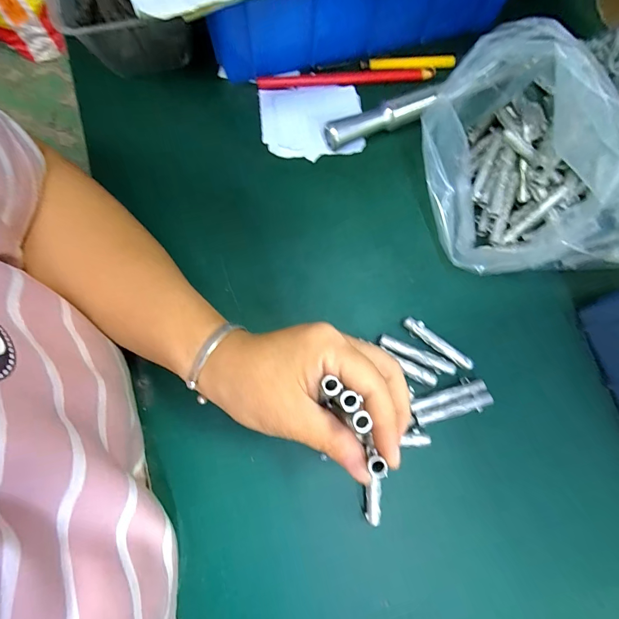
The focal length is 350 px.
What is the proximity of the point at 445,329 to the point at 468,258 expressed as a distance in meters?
0.062

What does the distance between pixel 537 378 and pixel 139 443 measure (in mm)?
317

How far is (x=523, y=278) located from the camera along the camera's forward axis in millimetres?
293

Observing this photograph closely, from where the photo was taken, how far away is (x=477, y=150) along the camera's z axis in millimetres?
310

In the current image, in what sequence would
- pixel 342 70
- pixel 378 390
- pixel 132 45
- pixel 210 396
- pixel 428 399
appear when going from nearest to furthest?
pixel 378 390 → pixel 210 396 → pixel 428 399 → pixel 132 45 → pixel 342 70

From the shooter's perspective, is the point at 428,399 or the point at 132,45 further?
the point at 132,45

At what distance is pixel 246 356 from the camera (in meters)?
0.188

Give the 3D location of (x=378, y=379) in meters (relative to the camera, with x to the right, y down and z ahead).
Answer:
(0.036, 0.036, 0.180)

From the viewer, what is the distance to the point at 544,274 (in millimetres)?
293

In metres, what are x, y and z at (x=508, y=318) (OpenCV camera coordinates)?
(0.169, 0.007, 0.295)

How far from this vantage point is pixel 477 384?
0.268 metres

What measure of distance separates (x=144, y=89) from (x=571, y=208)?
392mm

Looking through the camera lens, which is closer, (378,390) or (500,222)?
(378,390)

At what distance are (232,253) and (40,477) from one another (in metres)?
0.201

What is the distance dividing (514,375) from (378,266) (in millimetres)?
153

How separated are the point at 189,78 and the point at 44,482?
1.117ft

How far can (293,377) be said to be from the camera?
0.182 metres

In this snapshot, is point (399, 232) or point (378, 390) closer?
point (378, 390)

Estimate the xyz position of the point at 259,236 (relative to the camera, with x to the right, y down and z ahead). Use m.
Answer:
(-0.043, -0.064, 0.304)

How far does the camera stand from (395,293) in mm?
288

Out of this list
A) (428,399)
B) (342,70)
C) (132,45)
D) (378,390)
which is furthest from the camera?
(342,70)

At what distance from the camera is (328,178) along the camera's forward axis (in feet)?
1.025

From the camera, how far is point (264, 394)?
7.16 inches
